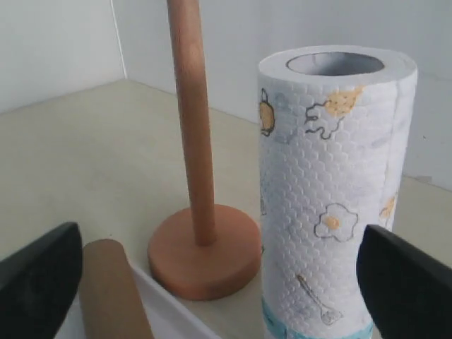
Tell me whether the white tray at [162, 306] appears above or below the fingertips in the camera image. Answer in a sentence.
In the camera image, the white tray at [162, 306] is below the fingertips.
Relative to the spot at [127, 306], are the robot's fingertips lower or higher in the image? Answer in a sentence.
In the image, the robot's fingertips appear higher than the spot at [127, 306].
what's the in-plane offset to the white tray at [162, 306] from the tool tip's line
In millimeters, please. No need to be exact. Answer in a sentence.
59 mm to the left and 192 mm down should do it.
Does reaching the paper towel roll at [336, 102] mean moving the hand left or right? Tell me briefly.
Right for the paper towel roll at [336, 102].
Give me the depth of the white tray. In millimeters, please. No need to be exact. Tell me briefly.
About 349 mm from the camera.
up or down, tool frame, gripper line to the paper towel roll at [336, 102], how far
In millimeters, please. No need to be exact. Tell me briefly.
A correction of 39 mm up.
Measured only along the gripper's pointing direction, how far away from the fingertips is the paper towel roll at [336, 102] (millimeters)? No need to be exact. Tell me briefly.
52 mm in the pointing direction.
